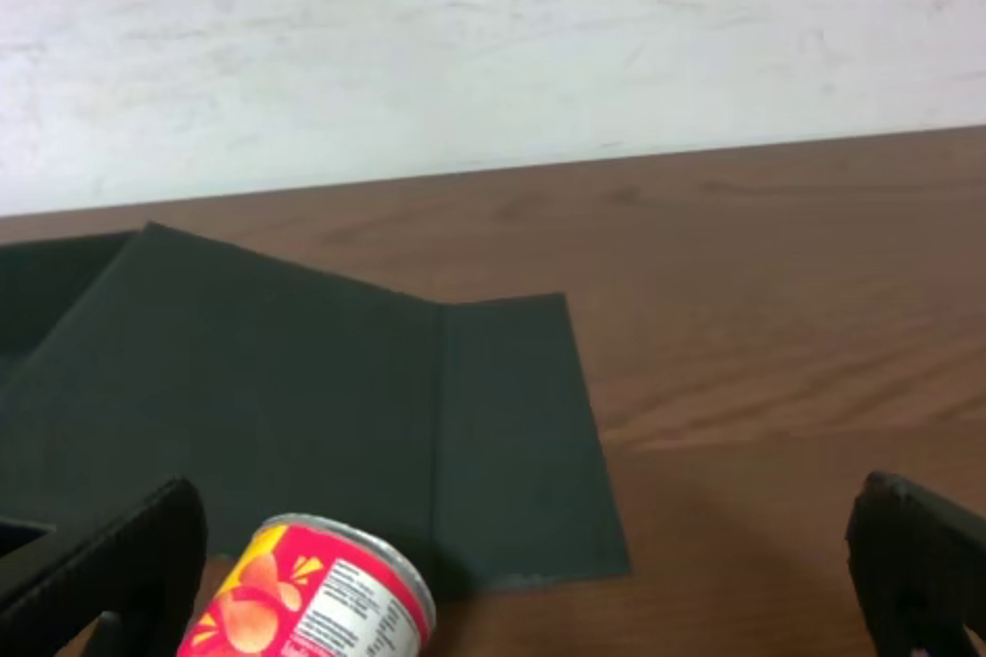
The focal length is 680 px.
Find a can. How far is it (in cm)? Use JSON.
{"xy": [322, 595], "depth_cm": 19.2}
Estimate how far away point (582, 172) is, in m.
0.593
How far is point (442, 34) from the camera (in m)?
0.559
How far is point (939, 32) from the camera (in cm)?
57.5
